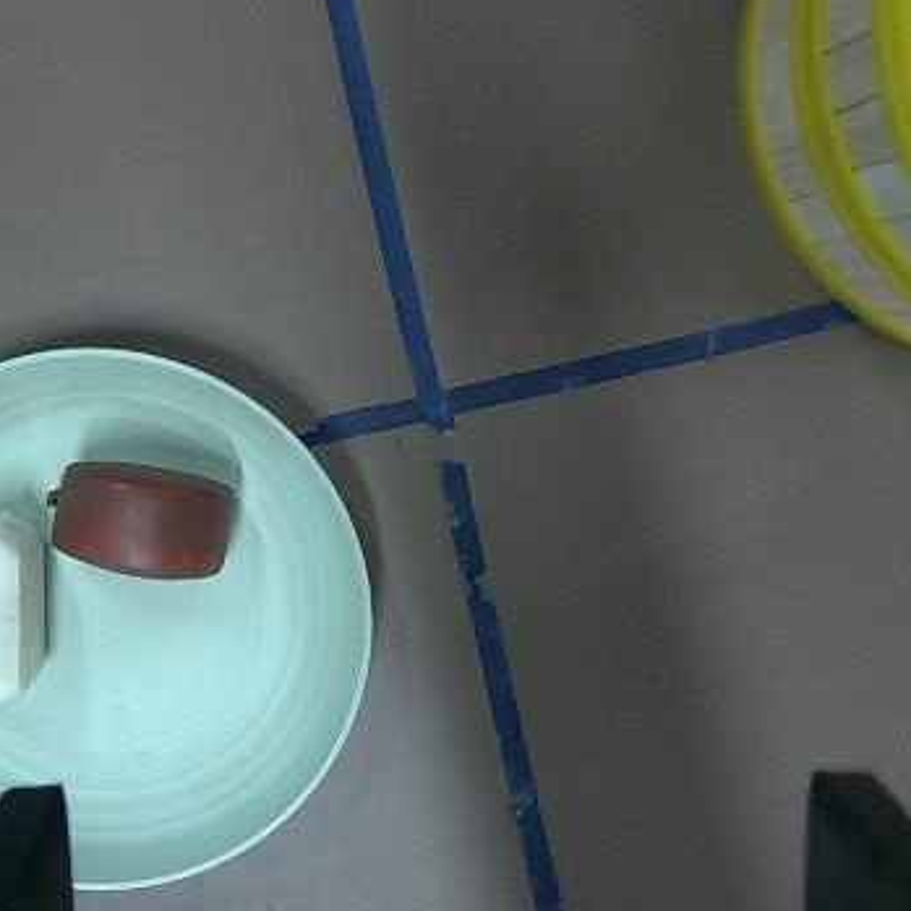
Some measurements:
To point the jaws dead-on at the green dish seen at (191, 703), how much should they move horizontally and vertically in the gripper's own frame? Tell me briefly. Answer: You'd move 7.0 centimetres to the left and 10.1 centimetres down.
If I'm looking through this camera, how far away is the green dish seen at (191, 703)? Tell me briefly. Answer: Somewhere near 46.5 centimetres.
